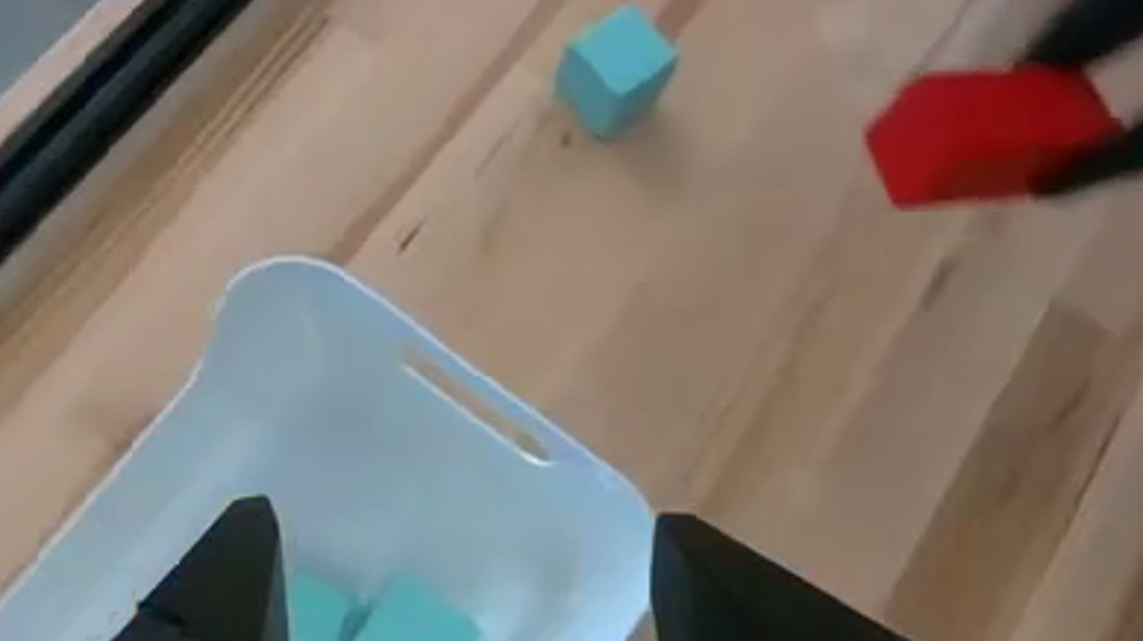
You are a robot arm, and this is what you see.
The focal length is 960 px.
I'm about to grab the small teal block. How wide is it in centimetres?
4.2 cm
